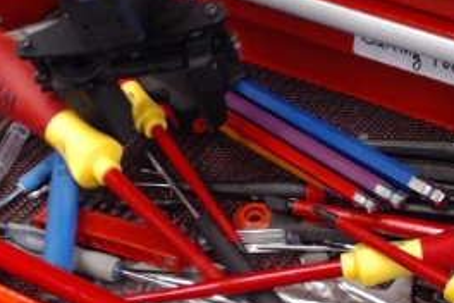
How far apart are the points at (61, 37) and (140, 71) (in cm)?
3.9
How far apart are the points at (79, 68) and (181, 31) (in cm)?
6.2
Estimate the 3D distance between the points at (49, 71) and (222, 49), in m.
0.088
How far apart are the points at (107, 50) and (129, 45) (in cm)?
1.1
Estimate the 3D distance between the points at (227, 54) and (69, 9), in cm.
7.5
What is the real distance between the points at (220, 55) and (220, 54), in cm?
0.1
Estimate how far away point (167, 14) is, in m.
0.489
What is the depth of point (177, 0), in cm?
49.3
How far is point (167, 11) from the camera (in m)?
0.490
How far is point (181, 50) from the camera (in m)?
0.501
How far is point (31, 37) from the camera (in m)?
0.500
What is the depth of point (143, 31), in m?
0.483
